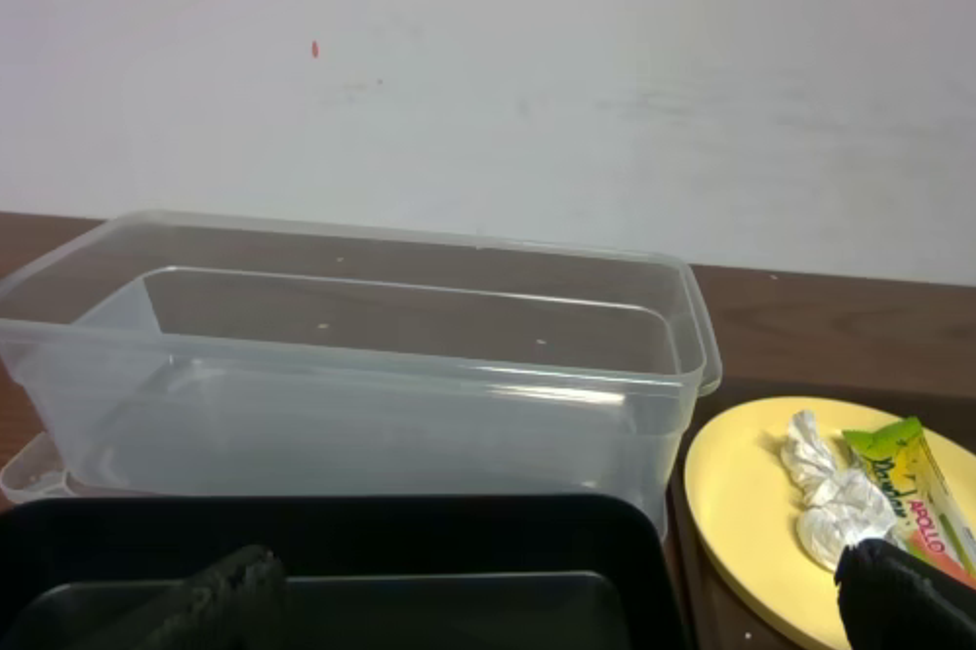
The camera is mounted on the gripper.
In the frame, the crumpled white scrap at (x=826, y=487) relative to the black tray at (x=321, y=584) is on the right.
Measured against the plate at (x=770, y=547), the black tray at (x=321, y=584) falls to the left in the image.
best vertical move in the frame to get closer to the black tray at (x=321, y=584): down
